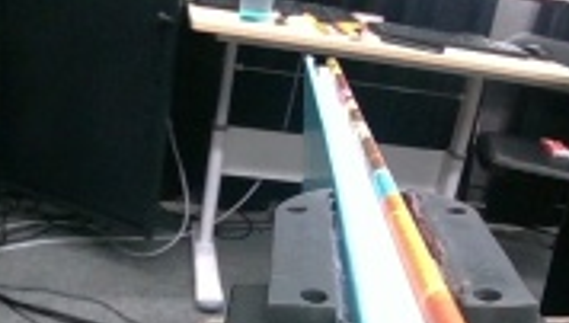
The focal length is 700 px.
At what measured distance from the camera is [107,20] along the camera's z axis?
1831mm

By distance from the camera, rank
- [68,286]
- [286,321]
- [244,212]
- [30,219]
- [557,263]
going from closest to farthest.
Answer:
[286,321] → [557,263] → [68,286] → [30,219] → [244,212]

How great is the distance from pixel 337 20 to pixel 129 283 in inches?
35.57

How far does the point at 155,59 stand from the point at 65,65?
25.6 cm

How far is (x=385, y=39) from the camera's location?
68.60 inches

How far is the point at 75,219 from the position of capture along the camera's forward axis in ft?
7.234

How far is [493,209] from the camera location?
2.678 meters

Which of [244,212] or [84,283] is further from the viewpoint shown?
[244,212]

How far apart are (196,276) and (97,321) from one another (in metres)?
0.325

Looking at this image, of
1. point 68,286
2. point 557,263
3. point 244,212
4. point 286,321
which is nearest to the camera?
point 286,321

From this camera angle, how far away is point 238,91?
7.147 ft

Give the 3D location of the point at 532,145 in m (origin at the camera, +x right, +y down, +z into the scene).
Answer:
(0.863, -0.054, 2.392)

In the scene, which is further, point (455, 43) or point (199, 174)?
point (199, 174)

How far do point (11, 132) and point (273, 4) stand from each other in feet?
2.743

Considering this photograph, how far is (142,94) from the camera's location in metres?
1.862

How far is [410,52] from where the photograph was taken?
1.695 metres

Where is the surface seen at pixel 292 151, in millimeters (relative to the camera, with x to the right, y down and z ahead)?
(27, -27, 2160)

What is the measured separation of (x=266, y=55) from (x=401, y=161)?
0.543 meters

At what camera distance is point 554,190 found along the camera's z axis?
8.670 feet

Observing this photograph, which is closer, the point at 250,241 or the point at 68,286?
the point at 68,286

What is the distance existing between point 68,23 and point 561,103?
164.4 cm

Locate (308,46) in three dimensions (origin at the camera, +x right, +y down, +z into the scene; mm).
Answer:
(56, -260, 1609)

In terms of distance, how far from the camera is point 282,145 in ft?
7.055
